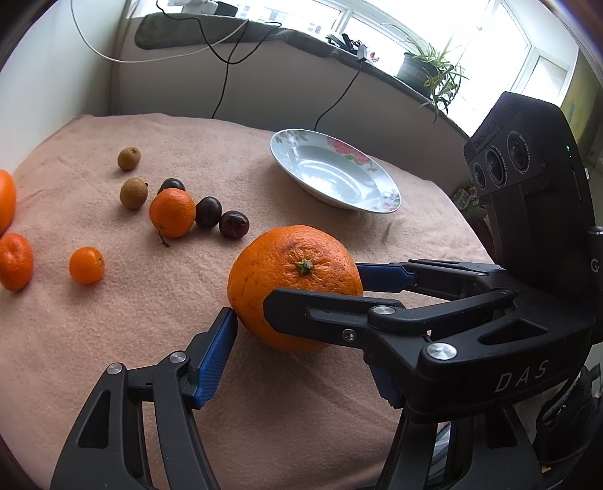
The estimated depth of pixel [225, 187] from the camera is 0.215 m.
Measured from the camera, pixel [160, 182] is 0.190 m away.
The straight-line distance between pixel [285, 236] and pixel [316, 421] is 0.108 m.
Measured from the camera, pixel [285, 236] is 0.115 m away.
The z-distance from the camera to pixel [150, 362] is 0.097 m.
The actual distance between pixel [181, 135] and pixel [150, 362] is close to 0.273 m.
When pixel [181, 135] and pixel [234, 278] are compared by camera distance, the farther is pixel [181, 135].
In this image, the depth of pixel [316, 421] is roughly 0.108 m.
